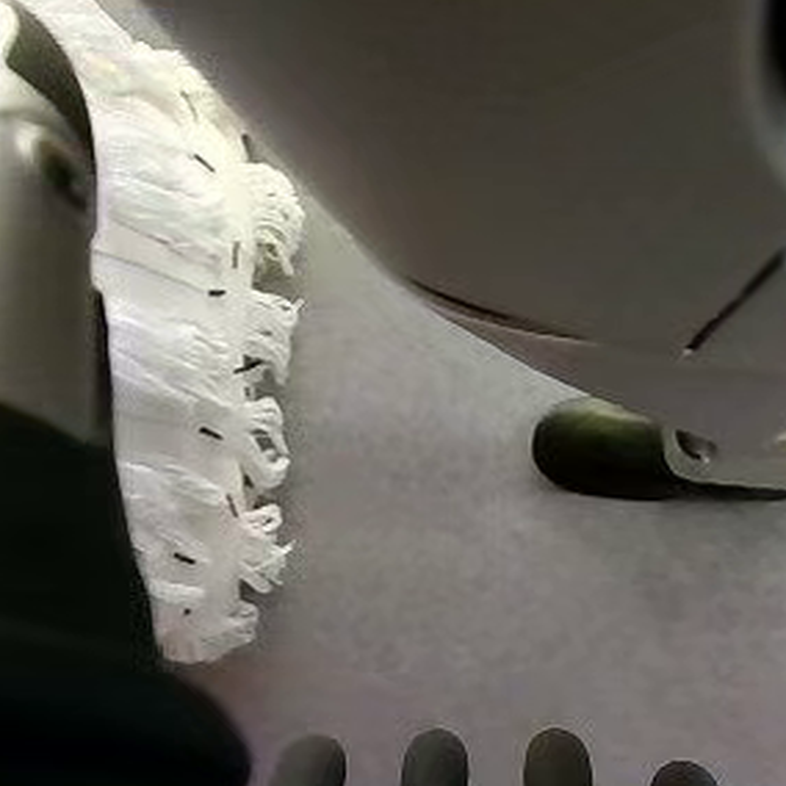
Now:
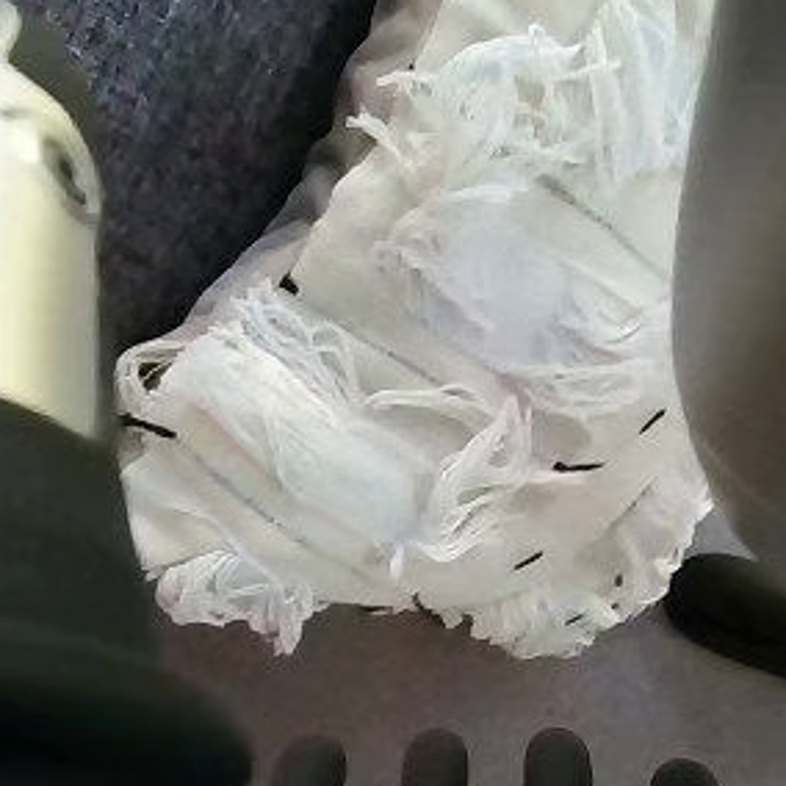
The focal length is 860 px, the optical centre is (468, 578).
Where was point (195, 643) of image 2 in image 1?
out of view
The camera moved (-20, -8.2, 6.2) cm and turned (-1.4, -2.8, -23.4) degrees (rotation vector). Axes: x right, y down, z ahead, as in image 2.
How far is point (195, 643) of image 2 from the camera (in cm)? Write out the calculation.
In image 1: out of view, so can't triangulate
Depth by eye ≈ 69.7 cm
